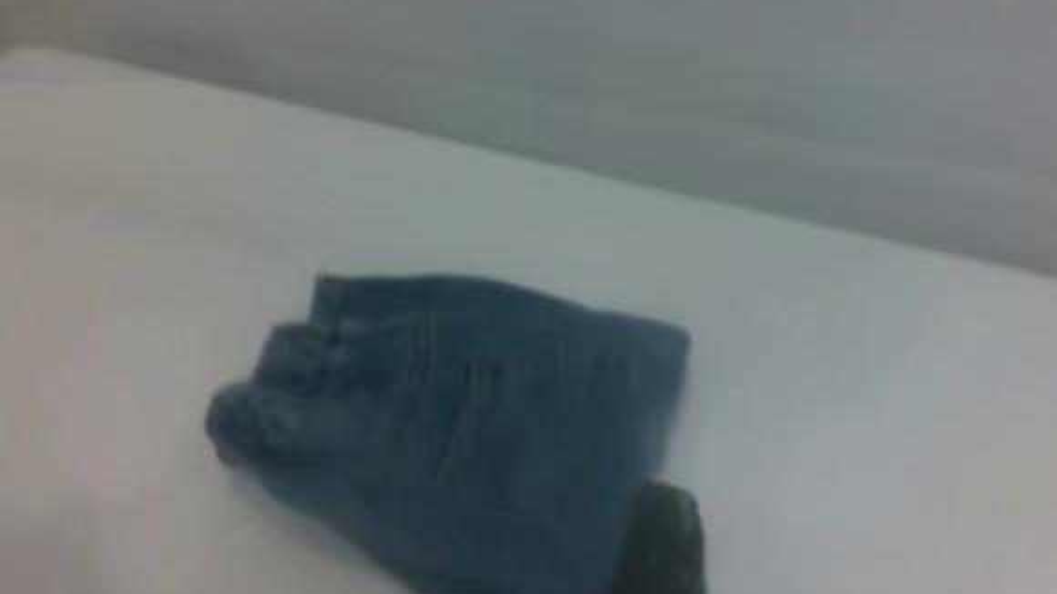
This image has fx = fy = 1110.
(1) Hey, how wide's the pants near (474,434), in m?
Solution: The real width of the pants near (474,434) is roughly 0.246m.
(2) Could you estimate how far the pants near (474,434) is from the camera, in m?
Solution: Along the camera's viewing axis, the pants near (474,434) is 0.651m out.
